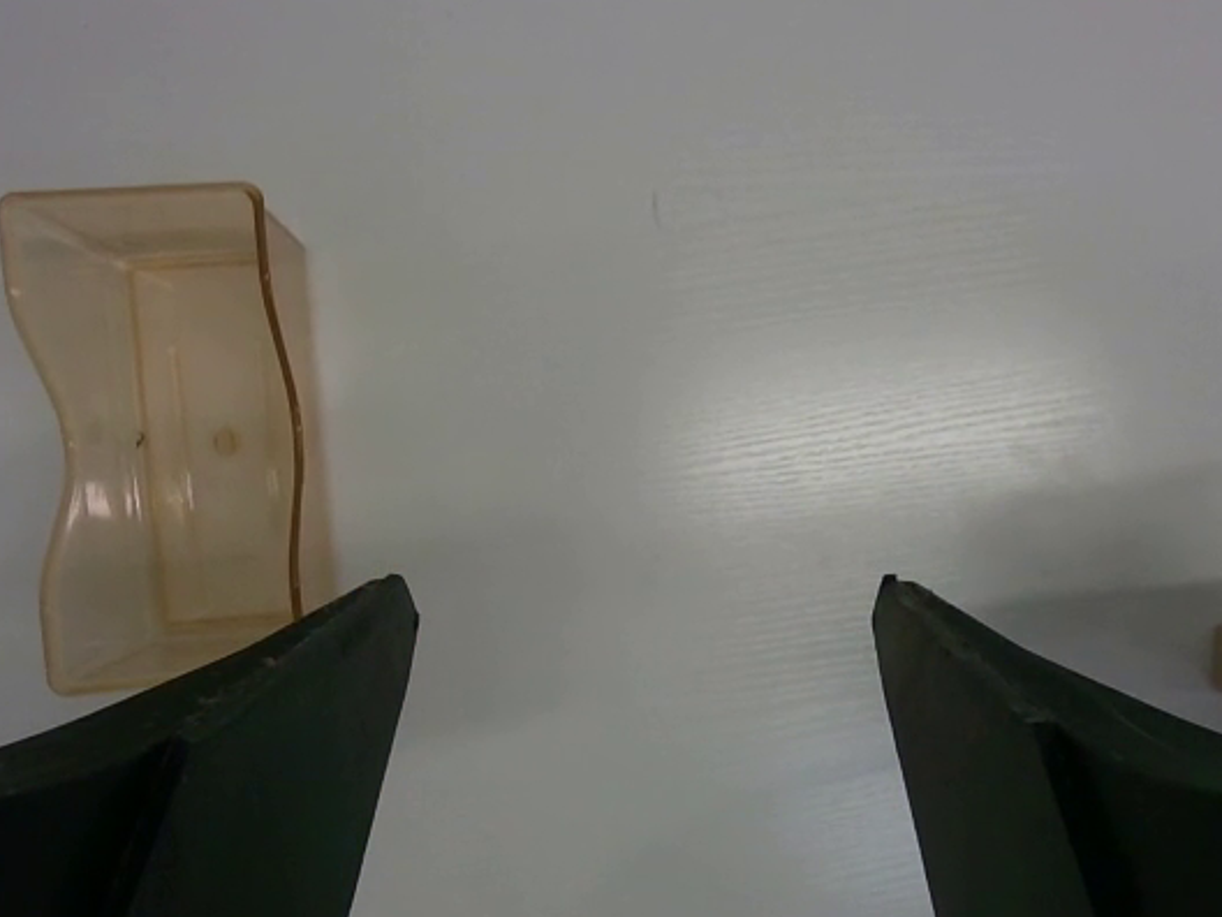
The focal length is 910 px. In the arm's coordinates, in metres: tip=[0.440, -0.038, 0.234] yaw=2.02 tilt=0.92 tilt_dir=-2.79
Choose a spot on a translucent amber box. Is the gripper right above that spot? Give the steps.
Translucent amber box: pixel (149, 429)
Spot straight below the gripper: (597, 553)
Error right in the picture ≈ -0.168 m
Error up in the picture ≈ 0.050 m
Picture right, in the arm's axes = (cos(yaw), sin(yaw)) = (cos(2.02), sin(2.02)) = (-0.434, 0.901)
Picture up, in the arm's axes = (-sin(yaw), cos(yaw)) = (-0.901, -0.434)
Move = error right × picture right + error up × picture up = -0.168 × (-0.434, 0.901) + 0.050 × (-0.901, -0.434) = (0.028, -0.173) m
Goal = tip + move = (0.440, -0.038) + (0.028, -0.173) = (0.468, -0.211) m
Distance to move = √(0.028² + (-0.173)²) = 0.175 m
Lined up (within 0.02 m)? 0.175 ≥ 0.02, so no
